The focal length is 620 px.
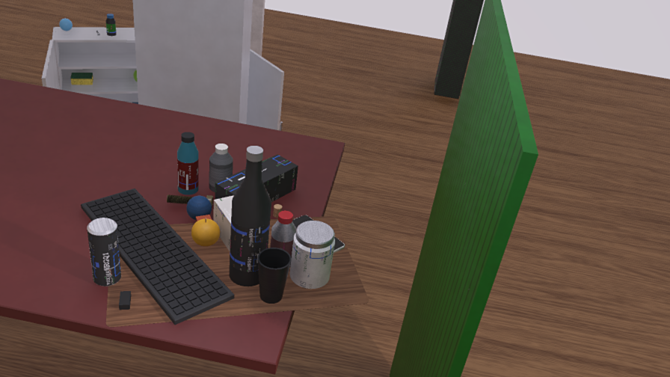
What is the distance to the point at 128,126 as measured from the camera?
5.745 ft

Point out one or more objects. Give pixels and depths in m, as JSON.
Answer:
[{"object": "block", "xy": [125, 300], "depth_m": 1.177}, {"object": "ball", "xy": [198, 206], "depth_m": 1.394}, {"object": "cup", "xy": [271, 276], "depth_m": 1.185}, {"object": "bottle", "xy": [188, 164], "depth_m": 1.462}]

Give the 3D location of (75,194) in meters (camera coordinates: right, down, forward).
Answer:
(-0.608, 0.013, 1.457)

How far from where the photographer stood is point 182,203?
1.461m

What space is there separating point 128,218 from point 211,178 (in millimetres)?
225

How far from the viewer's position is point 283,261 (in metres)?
1.230

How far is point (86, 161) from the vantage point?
157.4cm

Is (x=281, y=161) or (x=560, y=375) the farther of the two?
(x=560, y=375)

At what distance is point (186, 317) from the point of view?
116.6 centimetres

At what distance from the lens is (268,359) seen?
3.667 ft

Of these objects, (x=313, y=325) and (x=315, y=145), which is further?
(x=313, y=325)

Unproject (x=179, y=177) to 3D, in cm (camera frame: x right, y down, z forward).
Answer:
(-37.4, -2.6, 149.0)

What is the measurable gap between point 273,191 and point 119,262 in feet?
1.393

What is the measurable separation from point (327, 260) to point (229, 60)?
170.3cm

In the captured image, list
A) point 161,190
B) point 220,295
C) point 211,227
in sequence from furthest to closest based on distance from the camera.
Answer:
point 161,190 → point 211,227 → point 220,295

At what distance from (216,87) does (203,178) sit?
52.10 inches

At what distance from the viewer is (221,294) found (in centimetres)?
121.6

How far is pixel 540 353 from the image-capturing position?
249.9cm
